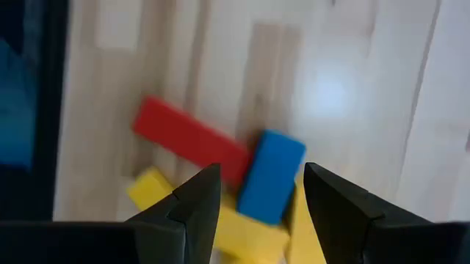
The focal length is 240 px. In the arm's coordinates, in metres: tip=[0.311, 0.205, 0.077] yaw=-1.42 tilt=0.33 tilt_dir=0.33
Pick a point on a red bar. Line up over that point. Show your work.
Red bar: at (187, 139)
Spot straight below the gripper: (260, 159)
Error right in the picture ≈ -0.052 m
Error up in the picture ≈ 0.012 m
Picture right, in the arm's axes = (cos(yaw), sin(yaw)) = (cos(-1.42), sin(-1.42)) = (0.150, -0.989)
Picture up, in the arm's axes = (-sin(yaw), cos(yaw)) = (0.989, 0.150)
Move = error right * picture right + error up * picture up = -0.052 * (0.150, -0.989) + 0.012 * (0.989, 0.150) = (0.004, 0.053) m
Target = tip + move = (0.311, 0.205) + (0.004, 0.053) = (0.315, 0.258) m
Length of the move = sqrt(0.004^2 + 0.053^2) = 0.053 m
Lined up before moving (within 0.02 m)? 0.053 >= 0.02, so no
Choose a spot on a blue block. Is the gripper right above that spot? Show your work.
Blue block: at (272, 176)
Spot straight below the gripper: (260, 159)
Error right in the picture ≈ 0.007 m
Error up in the picture ≈ -0.011 m
Picture right, in the arm's axes = (cos(yaw), sin(yaw)) = (cos(-1.42), sin(-1.42)) = (0.150, -0.989)
Picture up, in the arm's axes = (-sin(yaw), cos(yaw)) = (0.989, 0.150)
Move = error right * picture right + error up * picture up = 0.007 * (0.150, -0.989) + (-0.011) * (0.989, 0.150) = (-0.010, -0.009) m
Target = tip + move = (0.311, 0.205) + (-0.010, -0.009) = (0.301, 0.196) m
Length of the move = sqrt((-0.010)^2 + (-0.009)^2) = 0.013 m
Lined up (within 0.02 m)? 0.013 < 0.02, so yes
